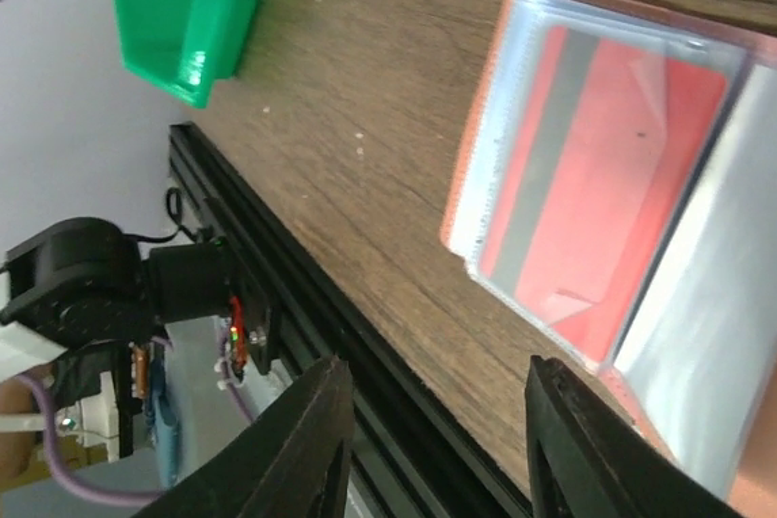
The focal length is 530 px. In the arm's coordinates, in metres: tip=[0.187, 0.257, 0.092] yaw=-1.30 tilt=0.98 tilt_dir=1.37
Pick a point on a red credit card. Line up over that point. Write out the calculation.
Red credit card: at (619, 115)
Spot straight below the gripper: (657, 323)
Error right in the image ≈ -0.010 m
Error up in the image ≈ 0.055 m
Image right, in the arm's axes = (cos(yaw), sin(yaw)) = (cos(-1.30), sin(-1.30)) = (0.267, -0.964)
Image up, in the arm's axes = (-sin(yaw), cos(yaw)) = (0.964, 0.267)
Move = error right · image right + error up · image up = -0.010 · (0.267, -0.964) + 0.055 · (0.964, 0.267) = (0.050, 0.024) m
New position = tip + move = (0.187, 0.257) + (0.050, 0.024) = (0.237, 0.281) m
Length of the move = √(0.050² + 0.024²) = 0.055 m
Lined up before the move (within 0.02 m)? 0.055 ≥ 0.02, so no
